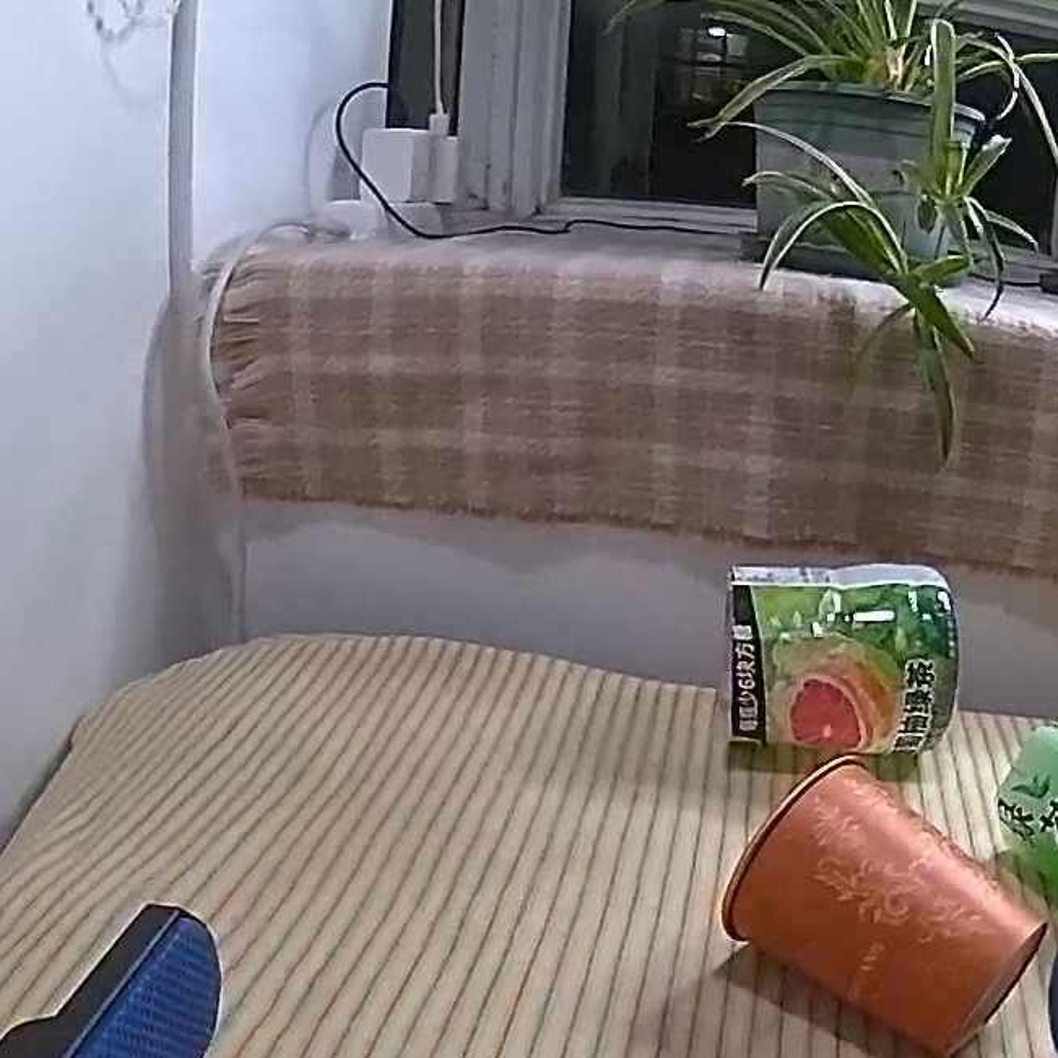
(1) Would the orange cup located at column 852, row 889 need a longer hook than the potted plant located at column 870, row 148 to pull it in to the camera?
Solution: no
(2) In a left-right mirrored copy of this photo, which side shows the orange cup, left or right?
Solution: left
(3) If the camera were focused on the orange cup, would switching to the potted plant mean focusing nearer?
Solution: no
(4) Relative to the potted plant, is steering to the right a move away from or toward it?
Solution: toward
(5) Suppose a robot must pull the potted plant, not push it, so it lines up with the image centre. Which side of the potted plant should the gripper hold, right or left?
Solution: left
(6) To slide the orange cup away from the centre of the photo, which side of it should you push on, right or left?
Solution: left
